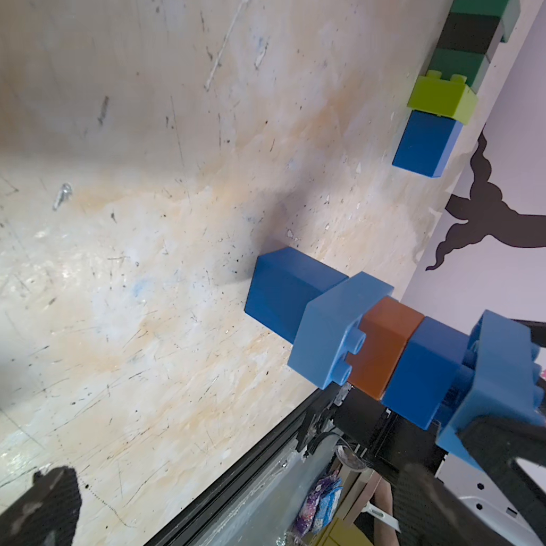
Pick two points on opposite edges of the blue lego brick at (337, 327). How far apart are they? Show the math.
Physical size ~ 2.6 cm
Edge pixels: (305, 311), (363, 340)
Apparent size = sqrt((363 - 305)**2 + (340 - 311)**2) = 65 px
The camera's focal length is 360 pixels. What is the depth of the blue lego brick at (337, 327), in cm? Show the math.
Distance = focal length * physical size / apparent size = 360 * 2.6 / 65 = 14.4 cm
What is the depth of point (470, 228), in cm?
65.2
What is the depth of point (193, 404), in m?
0.195
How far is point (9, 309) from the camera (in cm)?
9.1
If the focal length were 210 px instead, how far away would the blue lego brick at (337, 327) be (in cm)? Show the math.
Distance = focal length * physical size / apparent size = 210 * 2.6 / 65 = 8.4 cm
